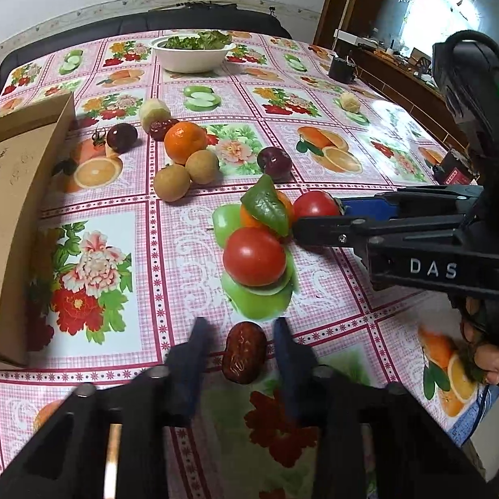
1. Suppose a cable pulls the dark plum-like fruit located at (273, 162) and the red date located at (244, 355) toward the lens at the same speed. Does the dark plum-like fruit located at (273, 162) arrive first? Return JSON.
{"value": "no"}
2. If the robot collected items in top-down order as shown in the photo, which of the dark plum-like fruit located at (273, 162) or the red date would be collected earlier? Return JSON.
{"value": "the dark plum-like fruit"}
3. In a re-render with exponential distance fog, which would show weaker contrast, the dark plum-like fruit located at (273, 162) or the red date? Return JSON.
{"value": "the dark plum-like fruit"}
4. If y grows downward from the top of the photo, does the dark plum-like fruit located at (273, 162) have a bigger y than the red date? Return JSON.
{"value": "no"}
